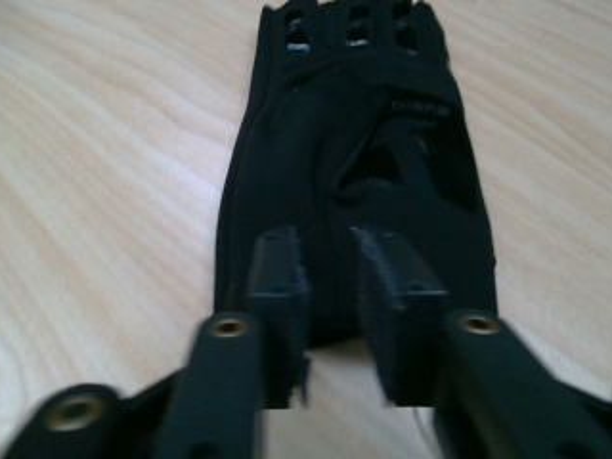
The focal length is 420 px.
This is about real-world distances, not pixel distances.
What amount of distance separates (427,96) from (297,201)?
87 mm

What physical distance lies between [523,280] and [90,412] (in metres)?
0.15

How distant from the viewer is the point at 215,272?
140 millimetres

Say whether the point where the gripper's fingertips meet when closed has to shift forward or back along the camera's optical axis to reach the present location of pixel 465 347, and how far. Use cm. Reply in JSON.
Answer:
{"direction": "back", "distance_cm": 4.8}

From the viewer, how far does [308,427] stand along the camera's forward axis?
124mm

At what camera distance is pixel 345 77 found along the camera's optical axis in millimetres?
185

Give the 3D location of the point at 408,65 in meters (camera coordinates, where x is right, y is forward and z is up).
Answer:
(0.048, 0.197, 0.077)

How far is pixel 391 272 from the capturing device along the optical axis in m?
0.08

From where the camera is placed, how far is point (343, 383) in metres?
0.13

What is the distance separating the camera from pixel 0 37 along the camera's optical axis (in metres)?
0.21

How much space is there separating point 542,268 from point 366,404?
0.280 feet

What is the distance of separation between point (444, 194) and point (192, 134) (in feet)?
0.36

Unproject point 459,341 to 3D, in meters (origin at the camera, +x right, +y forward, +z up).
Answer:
(0.024, 0.067, -0.018)

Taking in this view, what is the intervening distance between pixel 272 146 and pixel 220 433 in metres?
0.12

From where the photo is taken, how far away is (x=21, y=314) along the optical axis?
13.4 centimetres

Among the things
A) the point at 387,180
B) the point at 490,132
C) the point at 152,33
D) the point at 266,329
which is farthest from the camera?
the point at 152,33

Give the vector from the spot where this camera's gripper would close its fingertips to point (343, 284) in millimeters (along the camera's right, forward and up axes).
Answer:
(5, 3, -9)

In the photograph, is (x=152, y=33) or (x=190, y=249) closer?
(x=190, y=249)

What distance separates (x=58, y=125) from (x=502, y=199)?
0.19 m

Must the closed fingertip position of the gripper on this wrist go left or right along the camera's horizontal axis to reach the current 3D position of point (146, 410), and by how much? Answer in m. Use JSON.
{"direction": "left", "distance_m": 0.030}

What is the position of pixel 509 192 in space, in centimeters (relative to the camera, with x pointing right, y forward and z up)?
(8.5, 17.7, 1.6)

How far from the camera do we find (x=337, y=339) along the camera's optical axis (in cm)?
12.4

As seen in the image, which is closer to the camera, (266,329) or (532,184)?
(266,329)

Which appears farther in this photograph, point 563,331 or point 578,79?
point 578,79

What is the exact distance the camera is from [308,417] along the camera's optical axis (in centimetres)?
12.5

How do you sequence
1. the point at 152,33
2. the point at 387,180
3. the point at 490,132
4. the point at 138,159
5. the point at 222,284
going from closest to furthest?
1. the point at 222,284
2. the point at 387,180
3. the point at 138,159
4. the point at 490,132
5. the point at 152,33

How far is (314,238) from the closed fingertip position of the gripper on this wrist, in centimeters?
2.7
